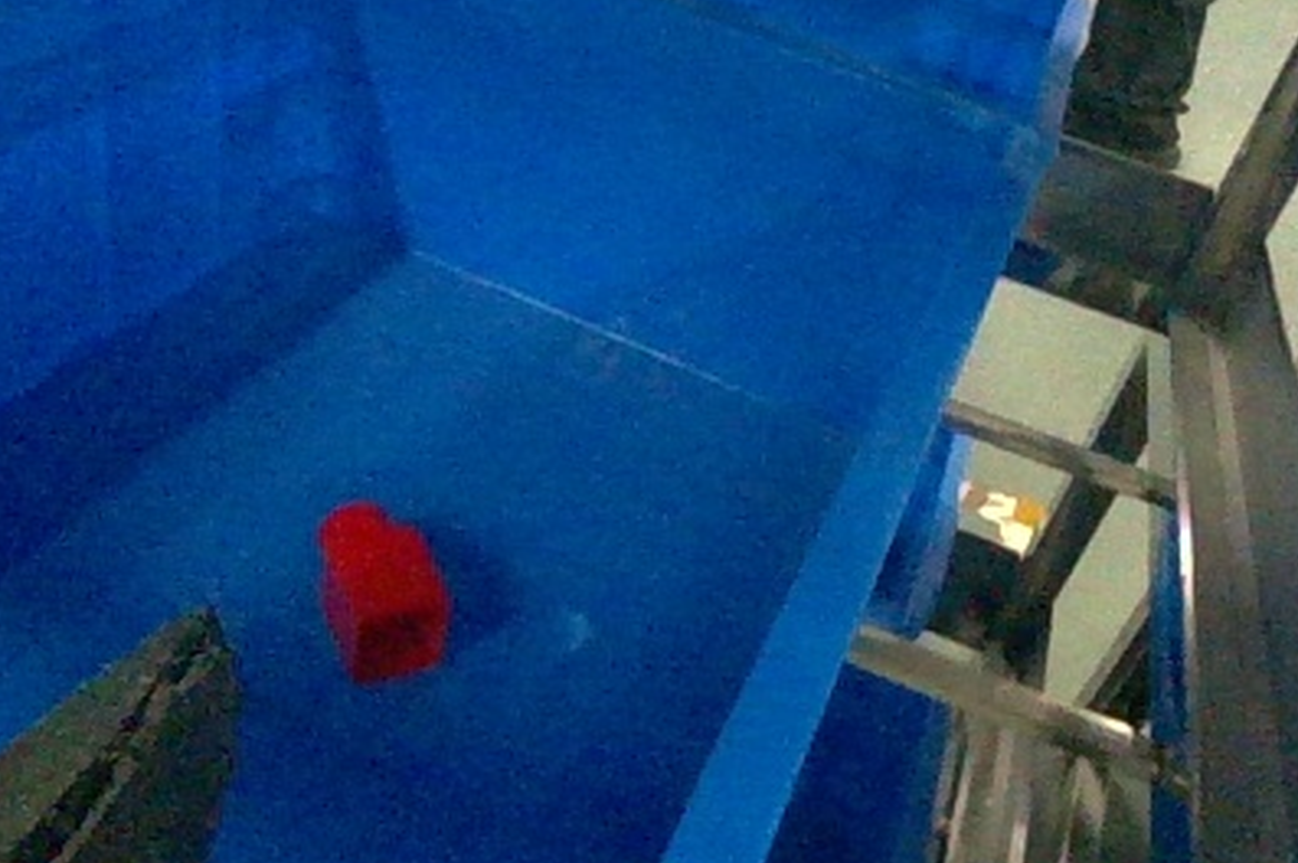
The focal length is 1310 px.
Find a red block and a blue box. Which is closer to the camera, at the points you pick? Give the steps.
Red block: at (384, 583), depth ≈ 42.2 cm
Blue box: at (27, 286), depth ≈ 47.1 cm
Compare the depths: 42.2 < 47.1
Closer: red block
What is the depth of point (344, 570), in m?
0.42
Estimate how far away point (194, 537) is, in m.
0.46
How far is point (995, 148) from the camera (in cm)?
49.3
